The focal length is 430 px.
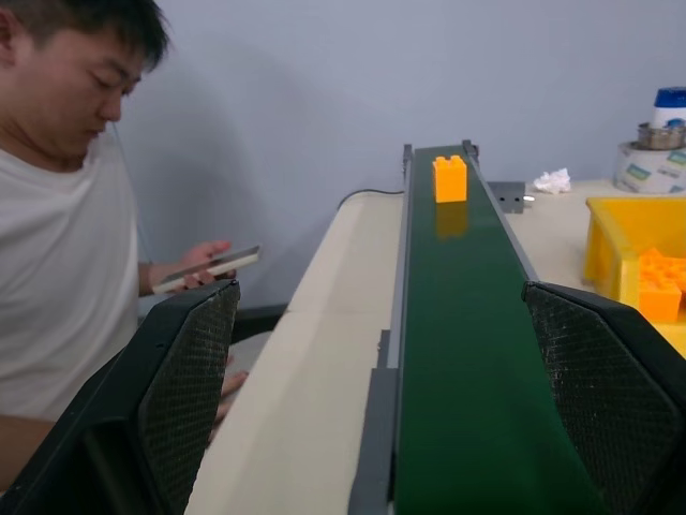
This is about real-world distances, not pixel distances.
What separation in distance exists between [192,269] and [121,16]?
38.3 centimetres

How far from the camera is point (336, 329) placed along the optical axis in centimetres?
38.3

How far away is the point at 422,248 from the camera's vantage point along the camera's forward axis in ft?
1.088

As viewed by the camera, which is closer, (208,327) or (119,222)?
(208,327)

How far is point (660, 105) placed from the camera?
0.563m

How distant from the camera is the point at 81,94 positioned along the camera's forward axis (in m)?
0.488

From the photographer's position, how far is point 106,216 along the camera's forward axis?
61.8 cm

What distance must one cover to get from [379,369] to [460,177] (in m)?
0.269

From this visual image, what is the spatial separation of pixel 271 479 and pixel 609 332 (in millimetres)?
223

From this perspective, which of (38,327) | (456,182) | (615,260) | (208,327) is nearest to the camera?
(208,327)

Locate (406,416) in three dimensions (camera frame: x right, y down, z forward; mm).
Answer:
(26, 64, 173)

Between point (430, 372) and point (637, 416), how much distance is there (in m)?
0.133

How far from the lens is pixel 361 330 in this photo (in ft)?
1.226

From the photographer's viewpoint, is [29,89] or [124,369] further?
[29,89]

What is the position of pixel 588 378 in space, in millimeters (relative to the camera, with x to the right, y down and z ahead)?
(45, 22, 77)

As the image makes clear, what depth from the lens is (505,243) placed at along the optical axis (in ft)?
1.059

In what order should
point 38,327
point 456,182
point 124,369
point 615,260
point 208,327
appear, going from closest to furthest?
point 124,369
point 208,327
point 615,260
point 456,182
point 38,327

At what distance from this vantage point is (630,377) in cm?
6.6

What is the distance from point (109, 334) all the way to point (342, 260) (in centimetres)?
38.7

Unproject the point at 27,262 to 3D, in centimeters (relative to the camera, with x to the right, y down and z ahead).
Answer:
(-36.9, 0.4, 49.3)

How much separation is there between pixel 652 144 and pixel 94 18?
71.2 cm

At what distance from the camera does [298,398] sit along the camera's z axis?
12.02 inches

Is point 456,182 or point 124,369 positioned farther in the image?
point 456,182
